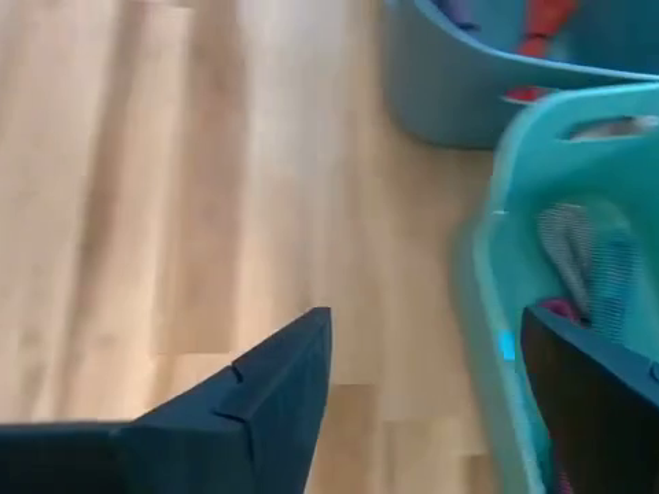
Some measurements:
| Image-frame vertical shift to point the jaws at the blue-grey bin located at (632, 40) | Up |
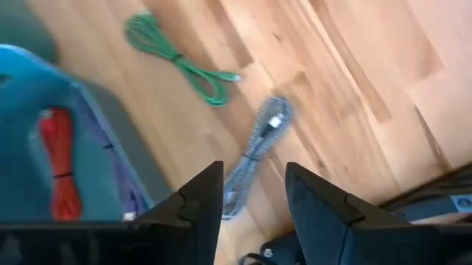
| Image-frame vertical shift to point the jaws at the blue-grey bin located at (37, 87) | Up |
